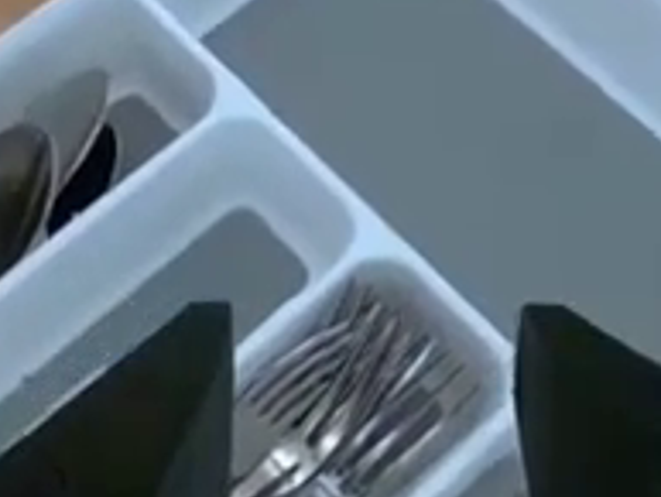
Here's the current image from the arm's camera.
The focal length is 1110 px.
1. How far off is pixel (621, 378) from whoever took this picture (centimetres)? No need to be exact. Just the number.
9
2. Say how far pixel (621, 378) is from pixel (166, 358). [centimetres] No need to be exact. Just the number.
4
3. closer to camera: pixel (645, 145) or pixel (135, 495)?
pixel (135, 495)
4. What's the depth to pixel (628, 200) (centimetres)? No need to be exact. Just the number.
37
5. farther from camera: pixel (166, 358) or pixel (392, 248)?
pixel (392, 248)
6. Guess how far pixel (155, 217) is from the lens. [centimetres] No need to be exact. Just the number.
34
